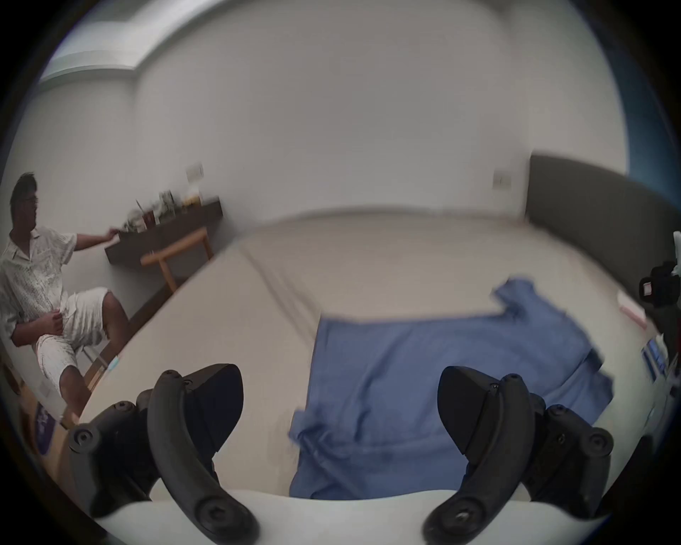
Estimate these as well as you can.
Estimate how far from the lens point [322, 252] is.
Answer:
Point [322, 252] sits about 78.3 centimeters away.
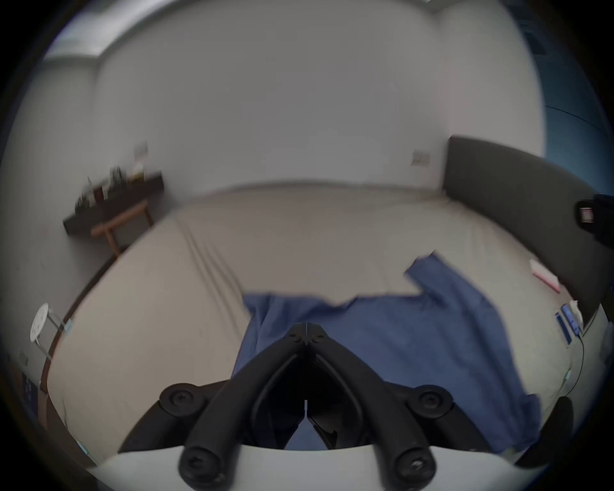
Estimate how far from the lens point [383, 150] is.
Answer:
Point [383, 150] sits about 110.3 centimeters away.
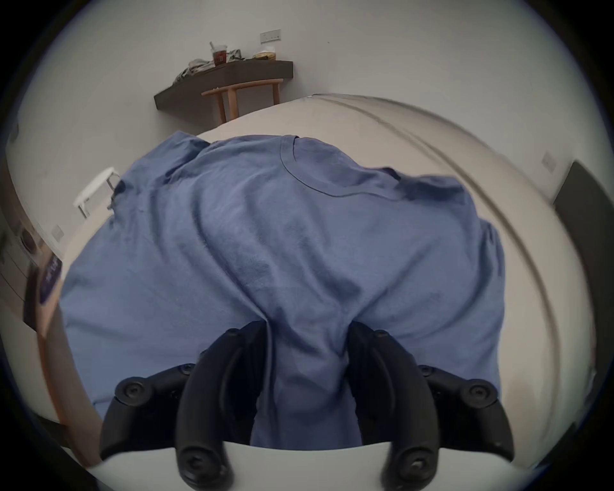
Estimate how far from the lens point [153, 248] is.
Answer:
Point [153, 248] sits about 16.4 centimeters away.
